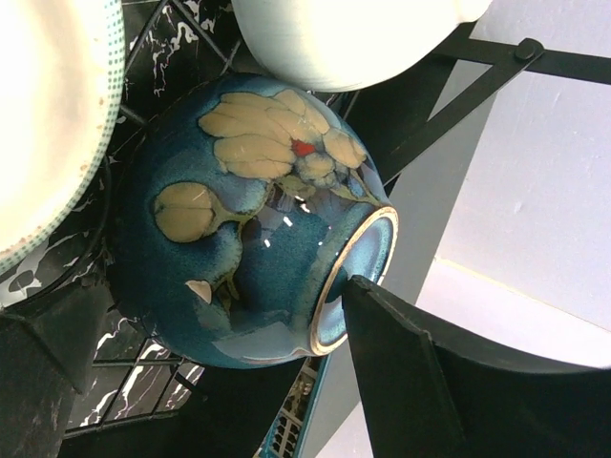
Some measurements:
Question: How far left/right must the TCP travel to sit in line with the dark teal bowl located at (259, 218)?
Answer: Right: 12 mm

